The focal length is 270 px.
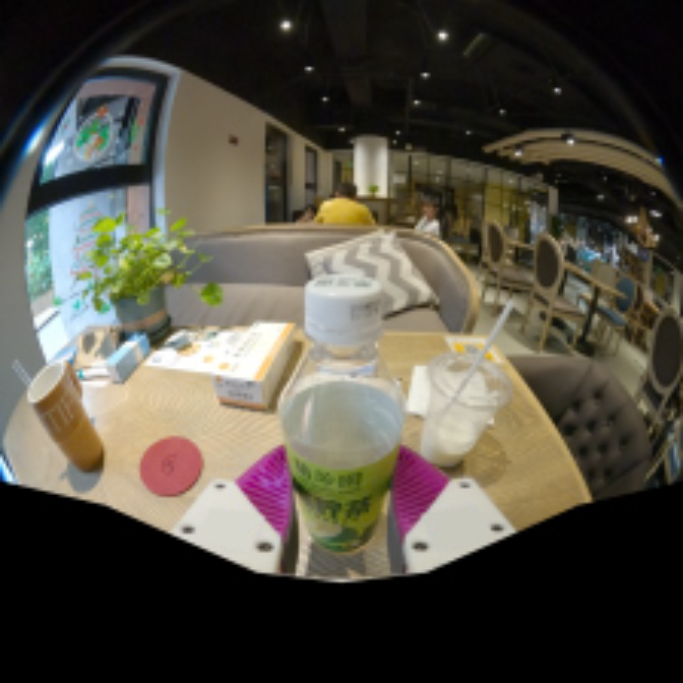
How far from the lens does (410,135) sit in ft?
14.099

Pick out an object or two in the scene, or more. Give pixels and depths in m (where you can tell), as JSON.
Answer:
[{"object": "potted plant", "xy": [135, 266], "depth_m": 0.380}, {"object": "grey sofa", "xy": [291, 269], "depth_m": 1.396}, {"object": "white box", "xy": [224, 364], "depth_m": 0.331}, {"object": "brown cylinder", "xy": [65, 416]}, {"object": "red coaster", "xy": [172, 464], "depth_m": 0.235}, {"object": "wooden table", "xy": [214, 428], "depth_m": 0.298}]

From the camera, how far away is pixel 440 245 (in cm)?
119.8

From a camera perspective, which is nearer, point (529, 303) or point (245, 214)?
point (529, 303)

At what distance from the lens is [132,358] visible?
381 millimetres

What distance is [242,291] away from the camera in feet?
4.432

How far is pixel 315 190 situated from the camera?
527.2cm

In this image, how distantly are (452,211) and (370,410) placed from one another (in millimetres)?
6582

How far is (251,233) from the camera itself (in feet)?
4.479

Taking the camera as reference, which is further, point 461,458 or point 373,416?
point 461,458

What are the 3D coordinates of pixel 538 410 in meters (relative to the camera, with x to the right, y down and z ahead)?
(0.309, 0.111, 0.325)

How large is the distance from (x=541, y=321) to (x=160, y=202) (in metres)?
3.878

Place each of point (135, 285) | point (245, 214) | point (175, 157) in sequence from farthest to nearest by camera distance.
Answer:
1. point (245, 214)
2. point (175, 157)
3. point (135, 285)

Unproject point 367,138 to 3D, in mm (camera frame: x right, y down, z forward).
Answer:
(458, -3809, 3947)

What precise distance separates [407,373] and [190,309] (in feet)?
3.708

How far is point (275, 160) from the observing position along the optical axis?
133.14 inches

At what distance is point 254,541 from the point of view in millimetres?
60

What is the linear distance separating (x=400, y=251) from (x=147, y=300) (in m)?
1.066
